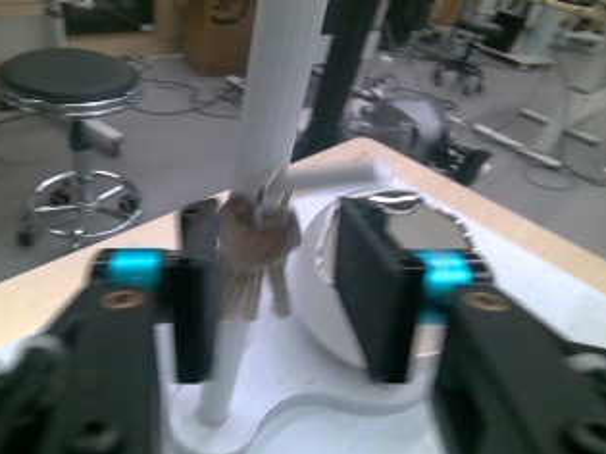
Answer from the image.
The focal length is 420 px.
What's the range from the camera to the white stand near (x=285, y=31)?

12.0 cm

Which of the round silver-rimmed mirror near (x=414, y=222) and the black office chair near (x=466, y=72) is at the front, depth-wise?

the round silver-rimmed mirror

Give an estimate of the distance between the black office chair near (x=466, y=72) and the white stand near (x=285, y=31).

399.0 cm

